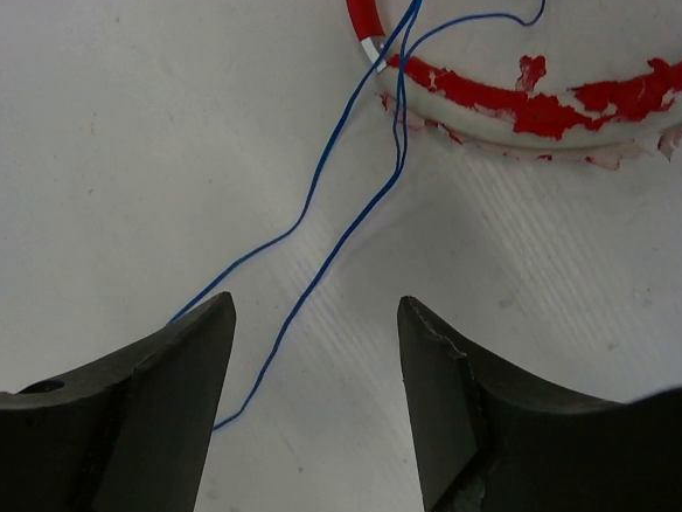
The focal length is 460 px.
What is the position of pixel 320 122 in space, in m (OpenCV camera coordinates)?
(-0.010, -0.062, 0.212)

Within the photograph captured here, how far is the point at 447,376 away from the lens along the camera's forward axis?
8.7 cm

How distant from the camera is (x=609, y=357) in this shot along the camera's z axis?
195 millimetres

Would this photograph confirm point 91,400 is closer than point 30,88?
Yes

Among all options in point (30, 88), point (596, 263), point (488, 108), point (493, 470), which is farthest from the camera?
point (30, 88)

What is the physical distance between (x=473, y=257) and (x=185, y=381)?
142 mm

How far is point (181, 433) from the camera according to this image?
0.324 feet

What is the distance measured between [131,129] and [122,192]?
0.109 ft

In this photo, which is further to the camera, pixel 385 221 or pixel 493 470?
pixel 385 221

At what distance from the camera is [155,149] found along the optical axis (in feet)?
0.764

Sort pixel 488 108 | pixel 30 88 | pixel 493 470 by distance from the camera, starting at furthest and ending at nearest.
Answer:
pixel 30 88 → pixel 488 108 → pixel 493 470

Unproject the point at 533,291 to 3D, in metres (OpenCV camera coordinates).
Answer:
(0.084, 0.016, 0.200)

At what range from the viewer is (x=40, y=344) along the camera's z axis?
10.38 inches

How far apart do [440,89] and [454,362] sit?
12.0 cm

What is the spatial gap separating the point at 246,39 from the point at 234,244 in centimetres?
9.9

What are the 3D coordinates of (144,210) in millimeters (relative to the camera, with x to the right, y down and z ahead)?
(-104, -24, 238)

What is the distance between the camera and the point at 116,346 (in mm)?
252

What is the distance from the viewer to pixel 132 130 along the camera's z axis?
235 millimetres

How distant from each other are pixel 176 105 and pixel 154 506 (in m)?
0.194

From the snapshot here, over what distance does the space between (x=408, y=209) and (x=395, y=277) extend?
0.032 meters

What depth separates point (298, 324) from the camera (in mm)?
226

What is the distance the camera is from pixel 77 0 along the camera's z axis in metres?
0.234

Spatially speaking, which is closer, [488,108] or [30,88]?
[488,108]
